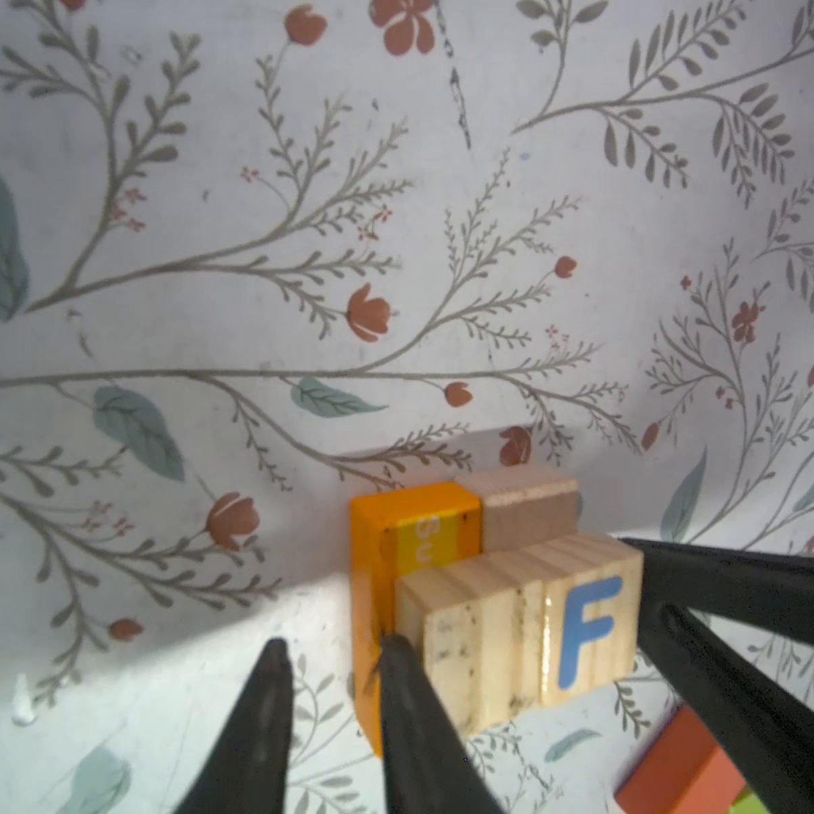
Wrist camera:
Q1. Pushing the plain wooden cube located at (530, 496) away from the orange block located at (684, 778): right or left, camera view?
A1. Left.

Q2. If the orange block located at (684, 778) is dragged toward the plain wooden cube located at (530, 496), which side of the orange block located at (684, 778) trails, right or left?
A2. Right.

